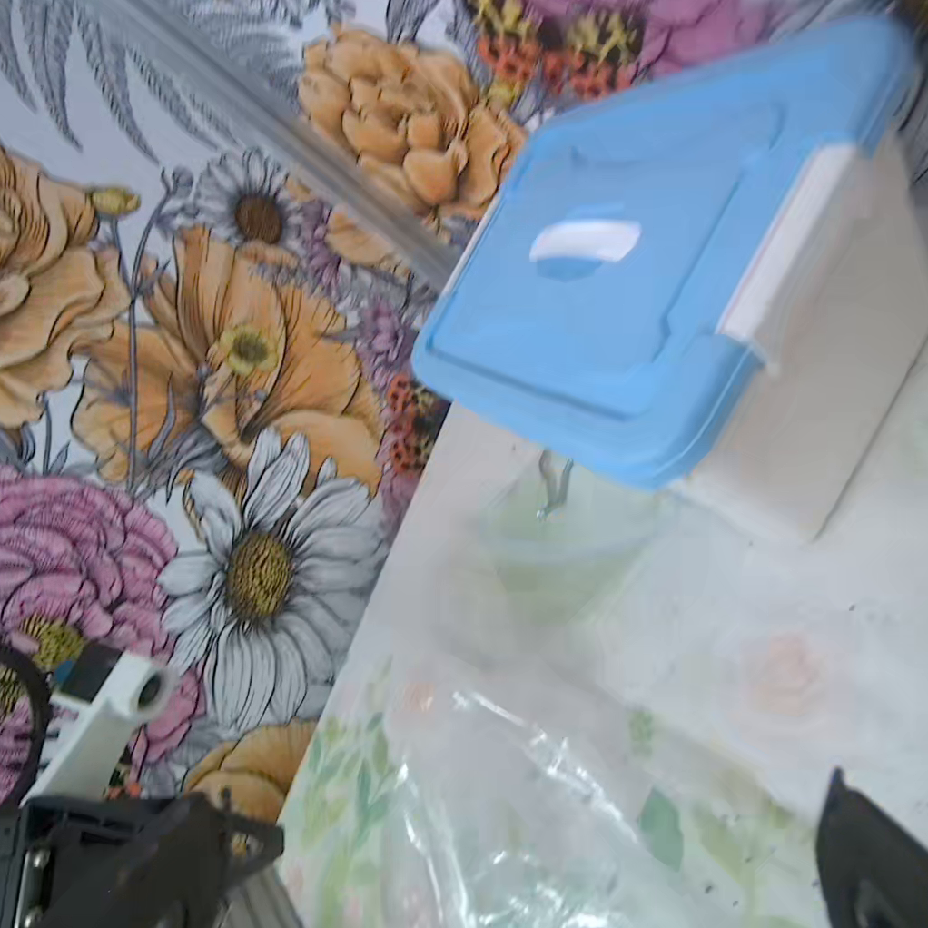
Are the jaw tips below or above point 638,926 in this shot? In the shot, the jaw tips are above point 638,926.
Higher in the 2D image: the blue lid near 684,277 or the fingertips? In the 2D image, the blue lid near 684,277 appears higher than the fingertips.
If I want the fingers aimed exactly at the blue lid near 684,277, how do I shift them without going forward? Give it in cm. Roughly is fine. To point right at the blue lid near 684,277, I need to shift 8 centimetres to the right and 3 centimetres up.
